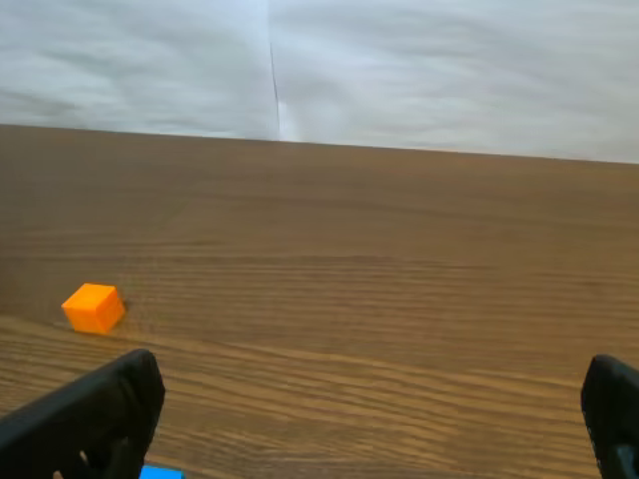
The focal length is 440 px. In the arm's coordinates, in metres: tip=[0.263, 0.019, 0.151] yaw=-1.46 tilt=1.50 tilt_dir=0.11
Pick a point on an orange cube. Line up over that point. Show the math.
Orange cube: at (93, 309)
Going straight down, the gripper lands: below the image
Offset right in the image ≈ -0.205 m
Offset up in the image ≈ 0.172 m
Image right, in the arm's axes = (cos(yaw), sin(yaw)) = (cos(-1.46), sin(-1.46)) = (0.111, -0.994)
Image up, in the arm's axes = (-sin(yaw), cos(yaw)) = (0.994, 0.111)
Move = offset right × image right + offset up × image up = -0.205 × (0.111, -0.994) + 0.172 × (0.994, 0.111) = (0.148, 0.223) m
New position = tip + move = (0.263, 0.019) + (0.148, 0.223) = (0.411, 0.242) m
Distance to move = √(0.148² + 0.223²) = 0.268 m
Lined up before the move (within 0.02 m)? 0.268 ≥ 0.02, so no
